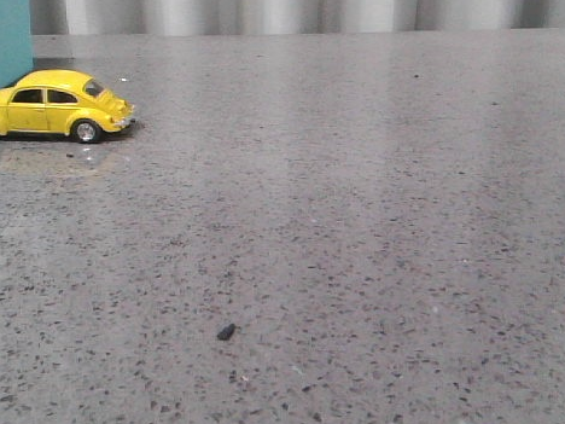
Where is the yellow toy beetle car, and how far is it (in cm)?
(74, 103), 37.9 cm
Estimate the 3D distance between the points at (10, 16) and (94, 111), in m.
0.189
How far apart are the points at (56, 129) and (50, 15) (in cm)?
49.1
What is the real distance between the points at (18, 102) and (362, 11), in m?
0.472
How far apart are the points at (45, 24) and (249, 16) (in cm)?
27.5
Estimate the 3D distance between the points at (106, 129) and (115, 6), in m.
0.410
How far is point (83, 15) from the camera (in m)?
0.721
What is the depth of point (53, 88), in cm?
37.9
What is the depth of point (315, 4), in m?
0.794
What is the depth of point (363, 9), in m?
0.723
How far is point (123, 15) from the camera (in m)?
0.758
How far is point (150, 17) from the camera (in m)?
0.801
